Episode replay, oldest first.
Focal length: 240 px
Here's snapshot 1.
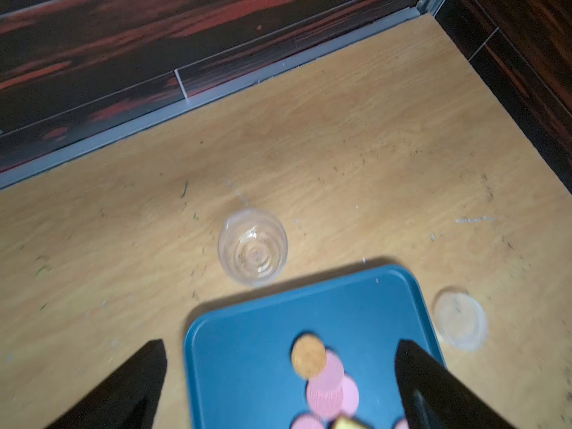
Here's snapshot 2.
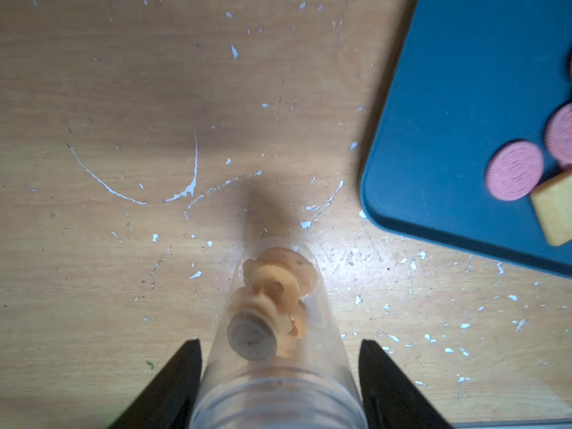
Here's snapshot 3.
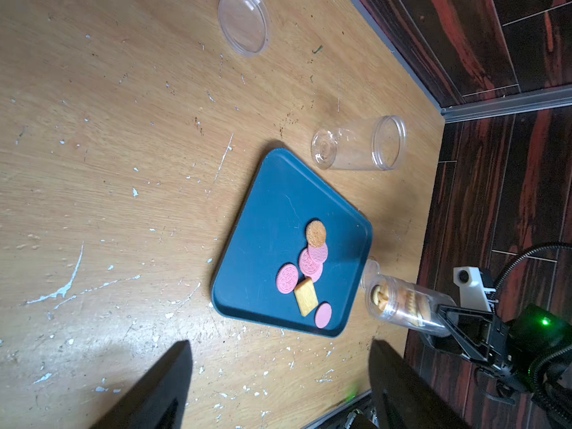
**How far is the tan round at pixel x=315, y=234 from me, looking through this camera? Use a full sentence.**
The tan round at pixel x=315, y=234 has a depth from the camera of 39.3 cm.

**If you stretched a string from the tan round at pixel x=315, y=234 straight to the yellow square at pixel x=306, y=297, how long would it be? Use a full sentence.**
The tan round at pixel x=315, y=234 and the yellow square at pixel x=306, y=297 are 9.6 cm apart.

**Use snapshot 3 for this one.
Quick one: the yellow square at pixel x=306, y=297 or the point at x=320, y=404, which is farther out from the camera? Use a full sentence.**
Comparing the point at x=320, y=404 with the yellow square at pixel x=306, y=297, the object at greater depth is the point at x=320, y=404.

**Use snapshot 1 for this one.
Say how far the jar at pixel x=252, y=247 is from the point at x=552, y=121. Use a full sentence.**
The 3D distance between the jar at pixel x=252, y=247 and the point at x=552, y=121 comes to 51.7 cm.

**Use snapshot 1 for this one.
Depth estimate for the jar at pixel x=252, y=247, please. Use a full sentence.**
The scene depth at the jar at pixel x=252, y=247 is 32.3 cm.

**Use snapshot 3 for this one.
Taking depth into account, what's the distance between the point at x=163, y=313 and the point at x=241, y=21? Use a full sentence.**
The real-world distance between the point at x=163, y=313 and the point at x=241, y=21 is approximately 32.8 cm.

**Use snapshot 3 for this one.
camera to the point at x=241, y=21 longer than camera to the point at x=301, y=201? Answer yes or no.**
No

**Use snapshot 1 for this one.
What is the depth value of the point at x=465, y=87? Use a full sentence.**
Along the camera's viewing axis, the point at x=465, y=87 is 44.0 cm out.

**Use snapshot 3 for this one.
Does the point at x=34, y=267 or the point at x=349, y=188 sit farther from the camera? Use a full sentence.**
Between the point at x=34, y=267 and the point at x=349, y=188, the object deeper in the scene is the point at x=349, y=188.

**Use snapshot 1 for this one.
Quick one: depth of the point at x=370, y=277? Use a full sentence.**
The image puts the point at x=370, y=277 at a depth of 32.9 cm.

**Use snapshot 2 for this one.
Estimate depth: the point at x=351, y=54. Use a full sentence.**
The point at x=351, y=54 sits 17.2 cm from the camera.

